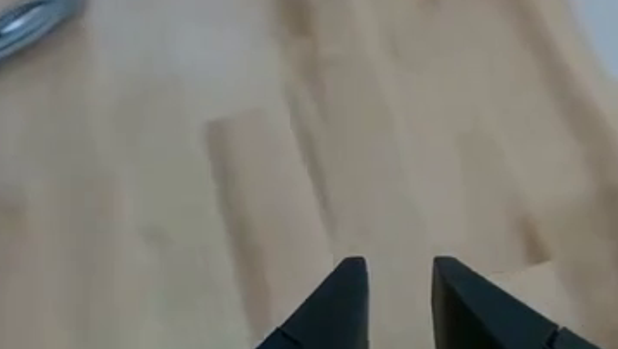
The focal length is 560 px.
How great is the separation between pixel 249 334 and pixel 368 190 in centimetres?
8.1

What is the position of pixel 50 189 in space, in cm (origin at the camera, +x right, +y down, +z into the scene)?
(-12.0, 0.7, 27.3)

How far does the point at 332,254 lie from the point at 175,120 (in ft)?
0.335

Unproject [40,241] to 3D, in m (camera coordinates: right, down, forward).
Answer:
(-0.121, 0.030, 0.264)

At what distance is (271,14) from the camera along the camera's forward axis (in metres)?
0.296

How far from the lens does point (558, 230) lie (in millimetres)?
238

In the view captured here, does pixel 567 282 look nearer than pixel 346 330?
No

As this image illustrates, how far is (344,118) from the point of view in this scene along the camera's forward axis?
26.9 cm

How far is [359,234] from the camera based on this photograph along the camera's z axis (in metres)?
0.248

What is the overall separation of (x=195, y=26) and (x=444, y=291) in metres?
0.237

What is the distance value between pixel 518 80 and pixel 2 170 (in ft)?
0.824

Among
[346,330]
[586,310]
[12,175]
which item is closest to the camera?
[346,330]

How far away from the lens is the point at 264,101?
27.7cm

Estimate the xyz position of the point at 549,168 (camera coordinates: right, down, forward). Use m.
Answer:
(0.111, -0.003, 0.248)

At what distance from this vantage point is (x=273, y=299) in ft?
0.793

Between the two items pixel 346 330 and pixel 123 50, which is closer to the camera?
pixel 346 330

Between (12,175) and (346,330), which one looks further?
(12,175)

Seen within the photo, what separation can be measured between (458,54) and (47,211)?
0.209m

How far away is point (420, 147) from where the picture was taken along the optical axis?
0.259 metres

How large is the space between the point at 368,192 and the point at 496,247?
0.062m

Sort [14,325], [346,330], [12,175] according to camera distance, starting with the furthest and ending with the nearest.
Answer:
[12,175] > [14,325] > [346,330]

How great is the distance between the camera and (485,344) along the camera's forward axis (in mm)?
78

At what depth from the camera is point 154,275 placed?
0.252 metres
